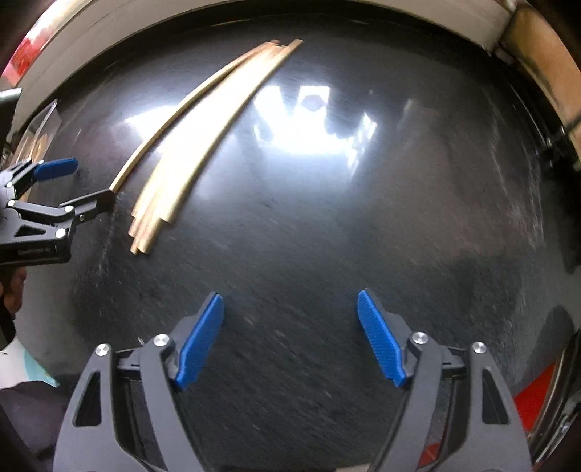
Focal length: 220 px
What's the difference between how far the surface at column 227, row 153 is and how far the surface at column 368, row 376 is from the camera? Round it.
=> 3 centimeters
depth check: the surface at column 428, row 256 vs the surface at column 418, row 352, which is farther
=> the surface at column 428, row 256
how far away is the surface at column 360, row 388 from the camera in this shot
Round it.
=> 11 centimeters
Find the distance between the surface at column 349, row 111 and the camera. Round it.
=> 16 centimeters
Quick one: depth of the surface at column 452, row 190? Round it.
=> 14 centimeters
